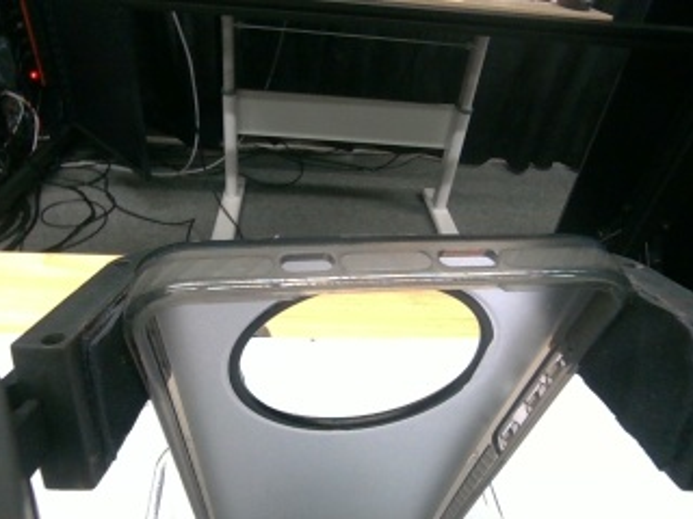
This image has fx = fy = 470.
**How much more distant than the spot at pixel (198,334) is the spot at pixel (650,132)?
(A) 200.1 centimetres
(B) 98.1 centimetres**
(B)

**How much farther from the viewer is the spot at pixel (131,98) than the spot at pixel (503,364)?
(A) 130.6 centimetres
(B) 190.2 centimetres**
(A)

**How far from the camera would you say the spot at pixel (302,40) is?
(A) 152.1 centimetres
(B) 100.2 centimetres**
(A)

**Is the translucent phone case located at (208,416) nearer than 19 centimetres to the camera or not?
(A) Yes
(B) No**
(A)

